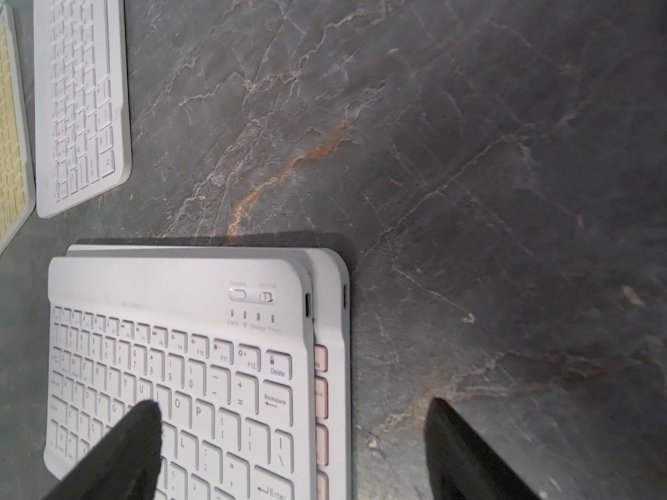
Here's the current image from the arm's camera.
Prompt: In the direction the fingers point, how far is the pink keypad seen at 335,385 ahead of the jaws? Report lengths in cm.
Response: around 4.0 cm

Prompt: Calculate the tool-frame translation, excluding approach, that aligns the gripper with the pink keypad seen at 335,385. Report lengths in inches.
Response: right by 0.6 in and down by 1.2 in

